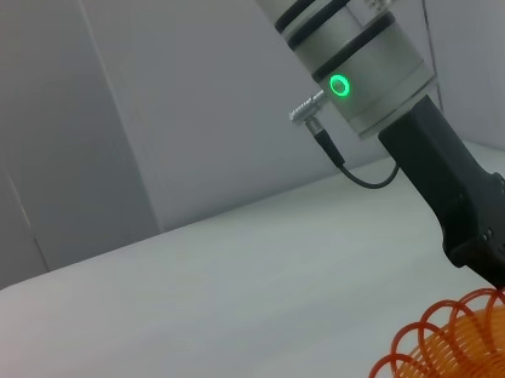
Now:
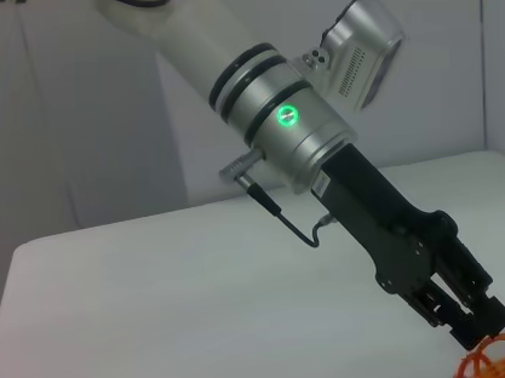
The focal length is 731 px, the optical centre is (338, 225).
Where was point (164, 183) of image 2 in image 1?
[132, 216]
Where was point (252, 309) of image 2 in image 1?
[241, 322]
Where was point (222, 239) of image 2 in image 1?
[200, 259]
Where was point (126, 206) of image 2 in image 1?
[96, 244]
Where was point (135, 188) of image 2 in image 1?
[103, 225]
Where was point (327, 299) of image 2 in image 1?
[315, 302]
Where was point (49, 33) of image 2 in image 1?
out of view
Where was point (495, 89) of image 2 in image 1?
[451, 78]
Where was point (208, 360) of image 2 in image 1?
[204, 377]
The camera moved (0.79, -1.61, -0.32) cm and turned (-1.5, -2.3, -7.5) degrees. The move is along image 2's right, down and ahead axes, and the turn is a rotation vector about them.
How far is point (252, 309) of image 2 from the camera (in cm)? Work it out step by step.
In image 1: (241, 322)
Lens distortion: small
Without the rotation = (241, 322) rotated by (1.5, 2.3, 7.5) degrees = (260, 291)
Disparity in y = 291 − 309 = -18 px
Pixels from centre = 291 − 225 = 66 px
Depth = (focal length × move down − pixels from centre × move ahead) / disparity = (731 × (-1.61) − 66 × (-0.32)) / (-18) = (-1176.91 − (-21.12)) / (-18) = -1155.79 / (-18) = 64.2 cm
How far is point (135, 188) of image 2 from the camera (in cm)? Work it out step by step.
In image 1: (103, 225)
Lens distortion: small
Without the rotation = (103, 225) rotated by (1.5, 2.3, 7.5) degrees = (138, 178)
Disparity in y = 178 − 188 = -10 px
Pixels from centre = 178 − 225 = -47 px
Depth = (focal length × move down − pixels from centre × move ahead) / disparity = (731 × (-1.61) − (-47) × (-0.32)) / (-10) = (-1176.91 − 15.04) / (-10) = -1191.95 / (-10) = 119.2 cm
